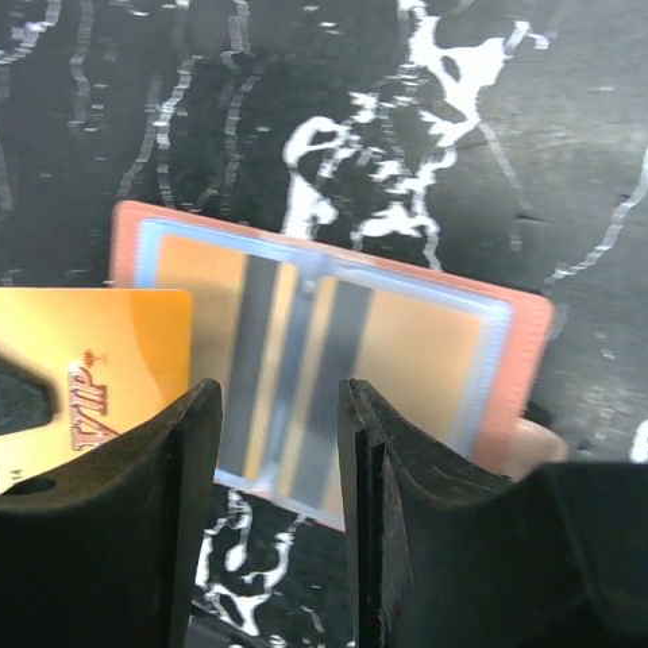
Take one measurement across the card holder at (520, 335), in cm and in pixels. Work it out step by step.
Physical size ~ 9.5 cm
Edges: (278, 497), (337, 249)
Size in the image = sqrt((337 - 278)**2 + (497 - 249)**2) = 255 px
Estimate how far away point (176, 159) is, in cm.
19.8
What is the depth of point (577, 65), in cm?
15.1
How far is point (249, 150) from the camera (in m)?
0.19
